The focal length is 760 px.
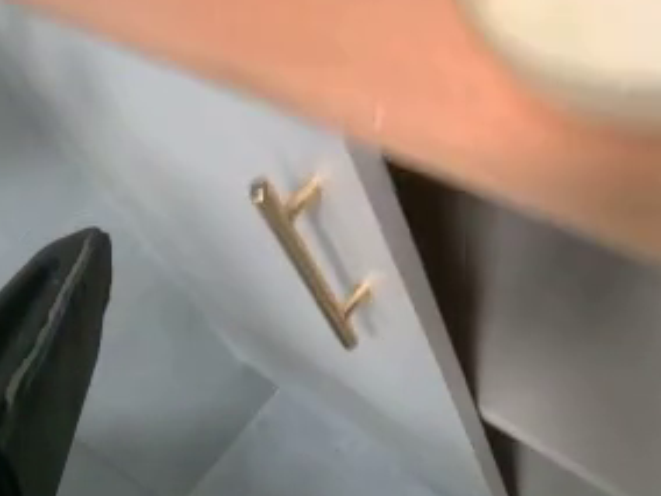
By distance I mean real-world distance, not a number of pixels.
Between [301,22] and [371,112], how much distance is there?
0.067 m

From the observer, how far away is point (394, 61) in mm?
284

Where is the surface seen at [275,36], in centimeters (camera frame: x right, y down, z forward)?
(-2.2, -8.8, 31.9)

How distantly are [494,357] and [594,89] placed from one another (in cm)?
40.9

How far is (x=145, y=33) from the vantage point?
1.174 ft

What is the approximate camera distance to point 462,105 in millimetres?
260

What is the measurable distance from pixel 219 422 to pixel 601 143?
0.906 metres

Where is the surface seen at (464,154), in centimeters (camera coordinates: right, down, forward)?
(4.4, -3.0, 24.9)

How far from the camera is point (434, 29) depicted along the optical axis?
28.6 centimetres

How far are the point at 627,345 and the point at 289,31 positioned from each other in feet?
1.183

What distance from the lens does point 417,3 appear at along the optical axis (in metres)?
0.296

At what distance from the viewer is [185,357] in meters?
0.988

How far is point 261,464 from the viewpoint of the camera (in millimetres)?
1050

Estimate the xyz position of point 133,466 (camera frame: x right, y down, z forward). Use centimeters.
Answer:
(-25.3, 28.3, 97.9)

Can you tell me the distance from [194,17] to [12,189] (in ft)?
1.546

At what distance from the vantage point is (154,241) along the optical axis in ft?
2.823

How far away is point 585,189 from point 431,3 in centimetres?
11.1

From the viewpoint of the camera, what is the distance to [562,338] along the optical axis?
0.568 metres
